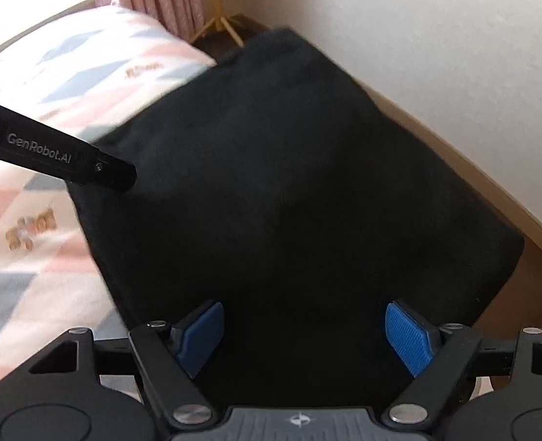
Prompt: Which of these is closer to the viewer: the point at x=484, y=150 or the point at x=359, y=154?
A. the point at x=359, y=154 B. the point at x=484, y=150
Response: A

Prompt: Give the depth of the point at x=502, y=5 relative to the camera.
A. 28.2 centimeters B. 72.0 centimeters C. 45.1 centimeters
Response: B

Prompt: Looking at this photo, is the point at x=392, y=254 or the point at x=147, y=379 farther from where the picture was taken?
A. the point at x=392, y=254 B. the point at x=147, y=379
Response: A

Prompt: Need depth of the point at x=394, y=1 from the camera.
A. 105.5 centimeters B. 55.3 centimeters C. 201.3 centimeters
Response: A

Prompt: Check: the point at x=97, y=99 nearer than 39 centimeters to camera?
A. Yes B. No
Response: B

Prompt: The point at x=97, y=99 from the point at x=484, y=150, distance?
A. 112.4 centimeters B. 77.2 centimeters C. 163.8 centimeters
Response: A

